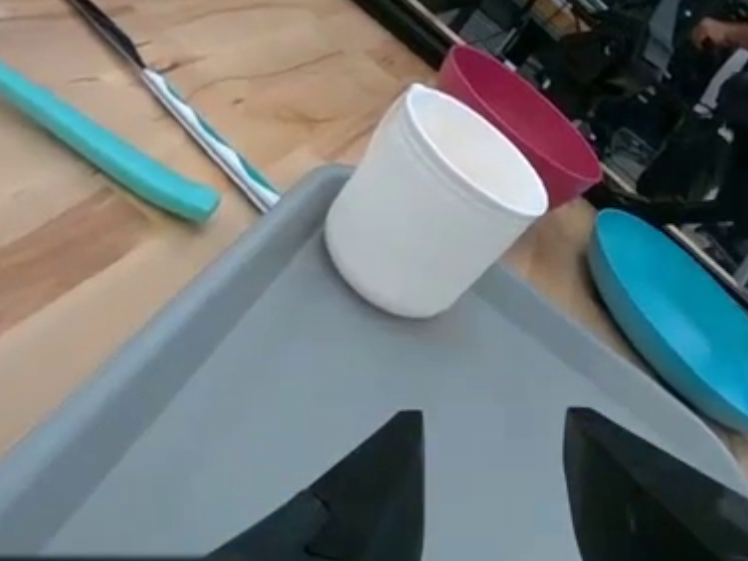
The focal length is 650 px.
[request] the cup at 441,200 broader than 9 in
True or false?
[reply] False
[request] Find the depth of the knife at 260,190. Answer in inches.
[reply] About 12.9 in
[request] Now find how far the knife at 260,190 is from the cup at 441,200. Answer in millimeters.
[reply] About 105 mm
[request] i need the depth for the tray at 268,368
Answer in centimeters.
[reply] About 26.3 cm
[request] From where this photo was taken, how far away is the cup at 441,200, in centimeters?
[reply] About 28.2 cm
